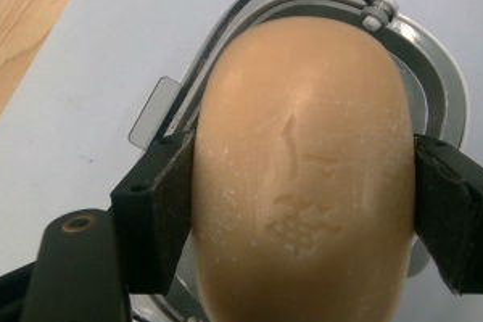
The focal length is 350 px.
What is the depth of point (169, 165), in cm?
8.4
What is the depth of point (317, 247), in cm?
8.1
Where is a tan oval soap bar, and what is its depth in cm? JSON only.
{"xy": [303, 179], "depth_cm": 8.1}
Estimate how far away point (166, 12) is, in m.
0.174
